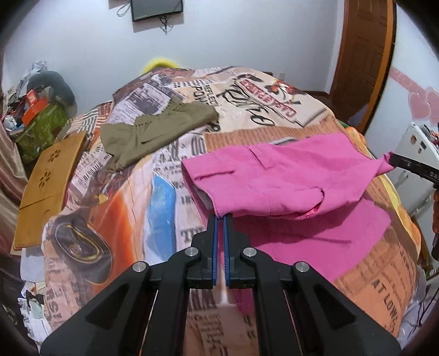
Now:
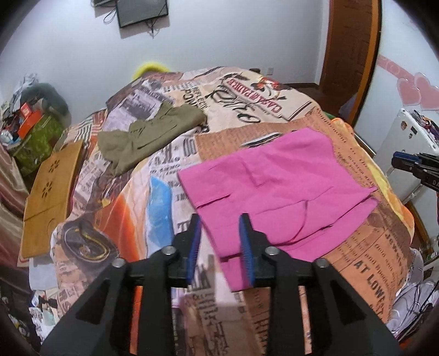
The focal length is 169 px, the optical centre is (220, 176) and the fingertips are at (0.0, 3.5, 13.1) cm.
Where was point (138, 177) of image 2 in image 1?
[139, 174]
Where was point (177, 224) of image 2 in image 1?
[180, 231]
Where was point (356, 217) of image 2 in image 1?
[373, 233]
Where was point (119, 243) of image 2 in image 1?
[114, 246]
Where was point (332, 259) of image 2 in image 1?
[350, 278]
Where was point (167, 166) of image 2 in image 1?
[172, 165]
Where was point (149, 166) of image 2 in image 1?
[152, 163]
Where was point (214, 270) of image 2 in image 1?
[220, 288]
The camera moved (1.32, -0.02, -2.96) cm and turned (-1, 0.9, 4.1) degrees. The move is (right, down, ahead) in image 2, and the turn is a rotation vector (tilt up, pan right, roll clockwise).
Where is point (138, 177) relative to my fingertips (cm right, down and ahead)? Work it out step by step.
Same point in image 1: (139, 174)
Lens distortion: small
With the camera's turn undone = (139, 174) rotated by (1, -0.9, -4.1) degrees = (136, 177)
Parallax in x = 136 − 138 = -2 px, too small to triangulate
Depth by eye ≈ 31.5 cm
Right of the camera ≈ -16.7 cm
Down from the camera ≈ 0.1 cm
Offset = (right, down, depth) − fingertips = (-16.7, 0.1, 31.5) − (0.0, 3.5, 13.1) = (-16.7, -3.4, 18.4) cm
Would the fingertips close on that exact spot? no
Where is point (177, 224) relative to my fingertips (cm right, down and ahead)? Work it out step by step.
Same point in image 1: (180, 231)
Lens distortion: small
With the camera's turn undone = (180, 231) rotated by (1, -0.9, -4.1) degrees = (181, 231)
Parallax in y = 231 − 224 = 7 px, too small to triangulate
Depth by eye ≈ 22.0 cm
Right of the camera ≈ -5.9 cm
Down from the camera ≈ 6.6 cm
Offset = (right, down, depth) − fingertips = (-5.9, 6.6, 22.0) − (0.0, 3.5, 13.1) = (-5.9, 3.1, 8.9) cm
Would the fingertips close on that exact spot? no
